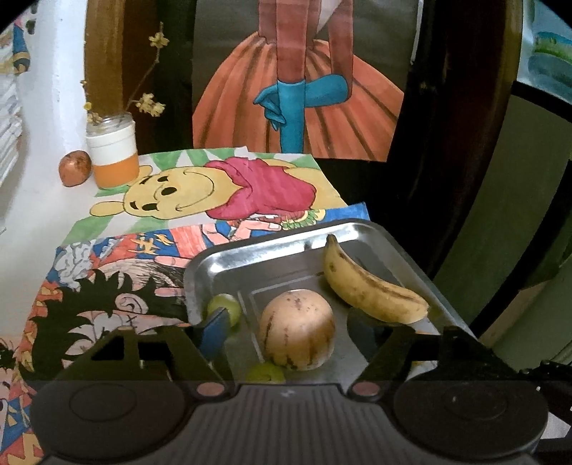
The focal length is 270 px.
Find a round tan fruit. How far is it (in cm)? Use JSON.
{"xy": [296, 328], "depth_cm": 15.1}
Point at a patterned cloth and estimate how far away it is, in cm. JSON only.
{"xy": [104, 284], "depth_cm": 21.1}
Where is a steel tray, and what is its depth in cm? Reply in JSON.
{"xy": [255, 270], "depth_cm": 24.4}
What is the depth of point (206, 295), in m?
0.211
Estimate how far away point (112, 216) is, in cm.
29.5
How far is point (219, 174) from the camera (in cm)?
39.6
